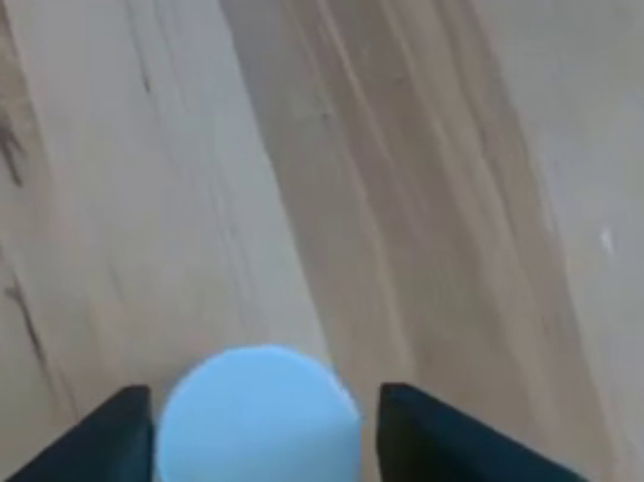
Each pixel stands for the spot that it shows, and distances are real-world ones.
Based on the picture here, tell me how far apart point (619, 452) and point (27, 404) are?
123 millimetres

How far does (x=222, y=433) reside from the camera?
0.097 meters

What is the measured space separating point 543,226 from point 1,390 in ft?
0.388

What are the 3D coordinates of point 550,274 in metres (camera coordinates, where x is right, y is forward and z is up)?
(0.047, 0.170, -0.007)

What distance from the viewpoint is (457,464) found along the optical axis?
0.081 meters

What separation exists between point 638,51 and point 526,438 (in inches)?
3.43

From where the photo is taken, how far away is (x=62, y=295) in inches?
5.98

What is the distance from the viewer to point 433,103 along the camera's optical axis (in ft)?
0.562

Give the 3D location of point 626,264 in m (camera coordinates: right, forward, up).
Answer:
(0.063, 0.173, -0.005)

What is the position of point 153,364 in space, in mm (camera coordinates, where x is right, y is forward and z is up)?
(-35, 153, -25)

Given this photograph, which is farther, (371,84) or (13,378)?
(371,84)

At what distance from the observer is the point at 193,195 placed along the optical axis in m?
0.160

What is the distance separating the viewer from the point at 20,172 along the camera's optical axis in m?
0.154

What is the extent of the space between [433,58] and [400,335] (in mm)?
60

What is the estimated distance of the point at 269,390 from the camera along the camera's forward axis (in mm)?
100

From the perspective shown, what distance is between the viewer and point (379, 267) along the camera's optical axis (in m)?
0.164

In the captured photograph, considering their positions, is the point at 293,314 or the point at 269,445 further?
the point at 293,314

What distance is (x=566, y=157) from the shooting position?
0.572 ft

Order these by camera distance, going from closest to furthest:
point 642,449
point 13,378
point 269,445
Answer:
1. point 269,445
2. point 13,378
3. point 642,449

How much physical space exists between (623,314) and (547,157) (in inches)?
1.44

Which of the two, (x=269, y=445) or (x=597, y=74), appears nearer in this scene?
(x=269, y=445)

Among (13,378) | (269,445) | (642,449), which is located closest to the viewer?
(269,445)

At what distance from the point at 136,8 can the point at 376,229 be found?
0.070 metres
